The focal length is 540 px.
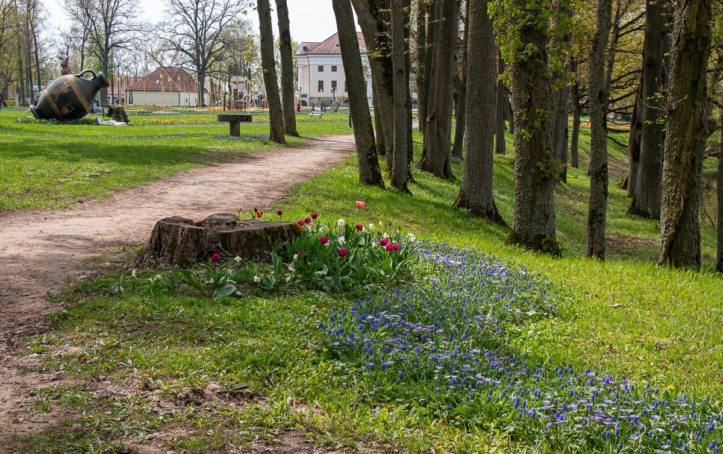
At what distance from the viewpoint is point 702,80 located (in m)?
7.47

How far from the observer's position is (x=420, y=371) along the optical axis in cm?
375

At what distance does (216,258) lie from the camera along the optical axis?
4.94m

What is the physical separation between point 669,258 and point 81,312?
7.51 meters

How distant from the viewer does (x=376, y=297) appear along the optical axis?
5.19 m

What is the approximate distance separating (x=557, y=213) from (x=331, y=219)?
9.08 m

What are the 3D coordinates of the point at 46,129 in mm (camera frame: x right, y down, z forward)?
(-11510, -3562, 19797)

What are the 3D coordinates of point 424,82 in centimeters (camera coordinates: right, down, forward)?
(231, -531, 1992)

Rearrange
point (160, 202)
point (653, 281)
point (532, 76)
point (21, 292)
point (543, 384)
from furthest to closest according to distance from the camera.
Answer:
point (160, 202)
point (532, 76)
point (653, 281)
point (21, 292)
point (543, 384)

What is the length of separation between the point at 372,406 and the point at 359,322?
3.33ft

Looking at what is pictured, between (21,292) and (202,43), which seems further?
(202,43)

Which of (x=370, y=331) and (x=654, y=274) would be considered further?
(x=654, y=274)

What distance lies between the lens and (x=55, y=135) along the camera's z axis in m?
17.2

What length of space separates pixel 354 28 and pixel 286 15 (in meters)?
9.61

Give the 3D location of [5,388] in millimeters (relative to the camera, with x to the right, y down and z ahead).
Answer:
(-2202, 998, 3352)

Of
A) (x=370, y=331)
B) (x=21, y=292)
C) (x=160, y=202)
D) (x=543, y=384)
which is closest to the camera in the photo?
(x=543, y=384)

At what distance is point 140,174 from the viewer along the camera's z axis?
11961 millimetres

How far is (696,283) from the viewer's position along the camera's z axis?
6.54 meters

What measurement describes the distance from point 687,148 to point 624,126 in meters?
54.0

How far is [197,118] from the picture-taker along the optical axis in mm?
38281

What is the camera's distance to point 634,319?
509 cm

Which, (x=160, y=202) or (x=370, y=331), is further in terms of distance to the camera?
(x=160, y=202)

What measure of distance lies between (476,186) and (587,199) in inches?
413
